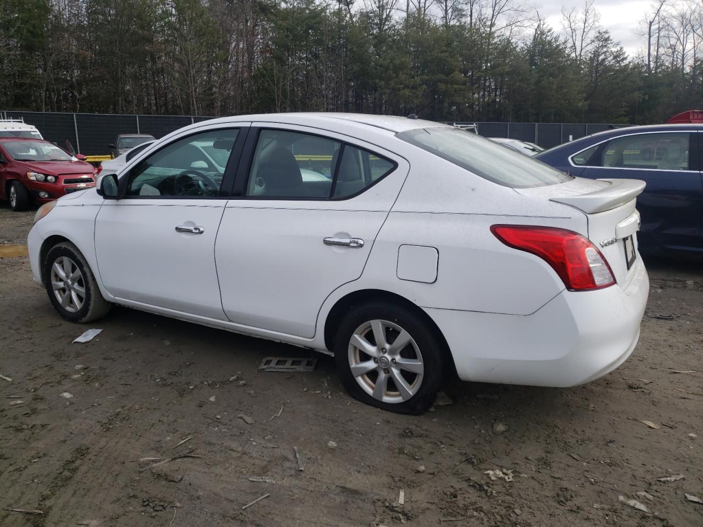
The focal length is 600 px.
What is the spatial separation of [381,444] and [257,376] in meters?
1.19

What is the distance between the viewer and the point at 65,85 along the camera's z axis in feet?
110

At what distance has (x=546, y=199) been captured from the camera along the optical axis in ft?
9.82

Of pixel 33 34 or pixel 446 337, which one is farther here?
pixel 33 34

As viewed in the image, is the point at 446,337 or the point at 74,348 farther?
the point at 74,348

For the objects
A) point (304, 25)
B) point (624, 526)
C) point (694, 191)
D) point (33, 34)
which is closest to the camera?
point (624, 526)

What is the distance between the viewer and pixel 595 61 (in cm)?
4928

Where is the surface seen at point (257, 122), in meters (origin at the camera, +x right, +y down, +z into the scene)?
(-0.62, -0.93, 3.97)

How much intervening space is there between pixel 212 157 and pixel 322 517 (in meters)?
2.50

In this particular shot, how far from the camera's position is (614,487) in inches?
109

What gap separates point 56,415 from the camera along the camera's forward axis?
11.5ft

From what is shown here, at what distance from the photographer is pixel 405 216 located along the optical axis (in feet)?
10.5

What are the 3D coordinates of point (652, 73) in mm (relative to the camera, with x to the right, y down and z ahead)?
(25617, -16183, 51281)

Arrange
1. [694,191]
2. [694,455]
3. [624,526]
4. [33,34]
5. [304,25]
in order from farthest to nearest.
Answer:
[304,25] > [33,34] > [694,191] > [694,455] > [624,526]

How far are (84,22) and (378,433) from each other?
36.9 meters

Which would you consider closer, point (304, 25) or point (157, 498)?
point (157, 498)

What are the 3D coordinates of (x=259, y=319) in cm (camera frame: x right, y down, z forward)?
(-58, 36, 382)

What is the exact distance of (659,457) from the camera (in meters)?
3.02

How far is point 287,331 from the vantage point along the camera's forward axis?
12.2 feet

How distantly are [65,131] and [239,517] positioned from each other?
84.2ft

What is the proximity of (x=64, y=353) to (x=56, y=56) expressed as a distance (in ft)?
107

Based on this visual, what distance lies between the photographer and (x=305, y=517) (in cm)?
260

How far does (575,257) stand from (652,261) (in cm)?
536
